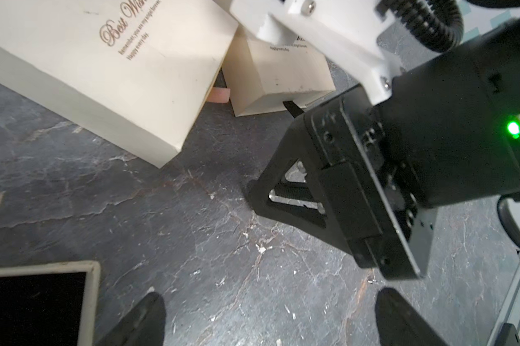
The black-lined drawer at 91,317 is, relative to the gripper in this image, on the left.
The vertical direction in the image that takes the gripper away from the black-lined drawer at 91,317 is up.
